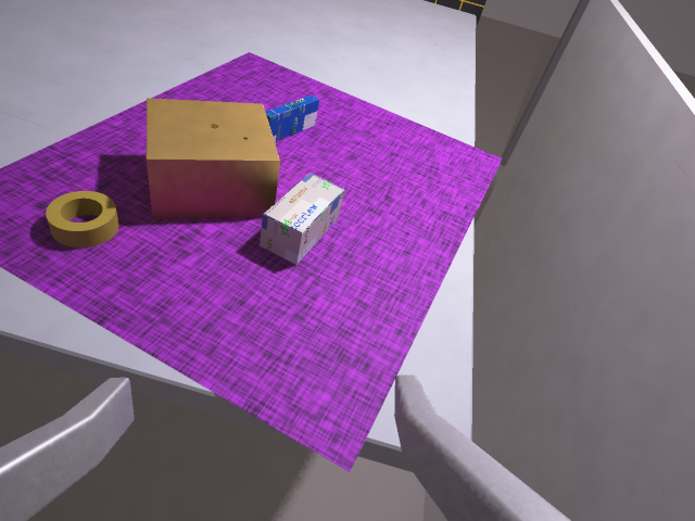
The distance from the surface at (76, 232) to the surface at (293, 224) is 6.9 inches.
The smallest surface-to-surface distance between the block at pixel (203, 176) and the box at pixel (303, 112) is 1.1 inches.
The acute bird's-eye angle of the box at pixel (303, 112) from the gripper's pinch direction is 50°.
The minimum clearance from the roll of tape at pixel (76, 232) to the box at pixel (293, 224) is 4.9 inches.
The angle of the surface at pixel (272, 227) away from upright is 0°.
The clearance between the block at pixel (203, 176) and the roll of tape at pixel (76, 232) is 1.1 inches.
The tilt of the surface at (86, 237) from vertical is 0°.
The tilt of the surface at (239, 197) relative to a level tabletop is 90°.
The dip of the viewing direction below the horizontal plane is 44°.
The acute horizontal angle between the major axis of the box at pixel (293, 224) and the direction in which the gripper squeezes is 63°.
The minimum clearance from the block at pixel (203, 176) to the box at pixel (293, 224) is 0.5 inches.
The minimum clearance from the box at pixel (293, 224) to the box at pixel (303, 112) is 4.3 inches.
